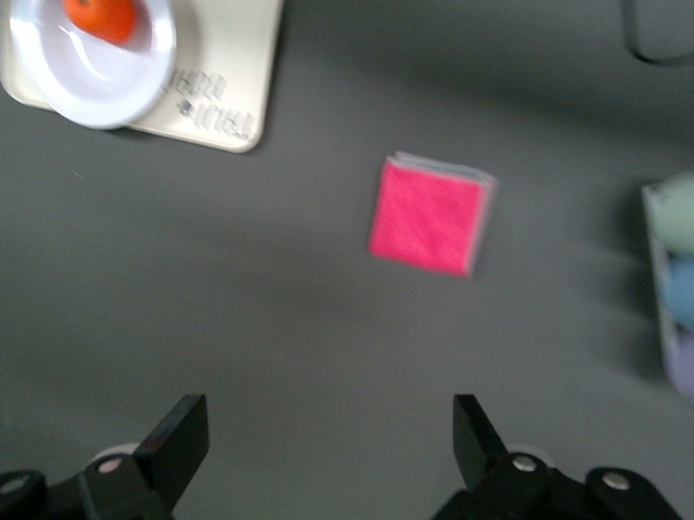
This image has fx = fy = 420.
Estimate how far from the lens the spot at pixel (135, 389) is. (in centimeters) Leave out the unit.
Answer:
63.6
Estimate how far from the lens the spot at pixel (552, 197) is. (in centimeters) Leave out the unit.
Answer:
47.4
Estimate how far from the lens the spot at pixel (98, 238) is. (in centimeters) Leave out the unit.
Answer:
60.1
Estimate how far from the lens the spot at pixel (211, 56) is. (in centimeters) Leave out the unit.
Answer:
51.8
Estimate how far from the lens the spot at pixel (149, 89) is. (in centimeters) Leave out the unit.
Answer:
53.9
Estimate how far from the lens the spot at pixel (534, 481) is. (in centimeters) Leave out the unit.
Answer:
9.7
